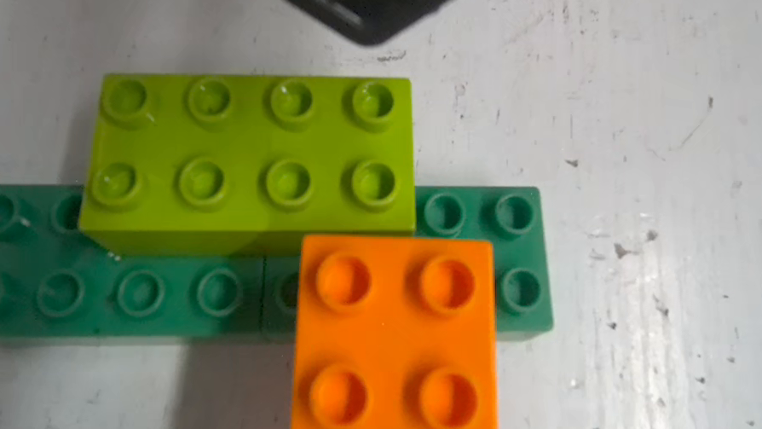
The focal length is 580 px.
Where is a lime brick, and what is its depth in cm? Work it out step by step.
Location: (231, 164)
Opposite edges: (89, 165), (412, 165)
Size in the image = 412 - 89 = 323 px
True size ≈ 6.2 cm
Depth = focal length * true size / size in the image = 580 * 6.2 / 323 = 11.1 cm
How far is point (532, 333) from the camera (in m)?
0.13
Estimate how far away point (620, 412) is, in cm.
14.0
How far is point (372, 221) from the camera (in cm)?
11.1
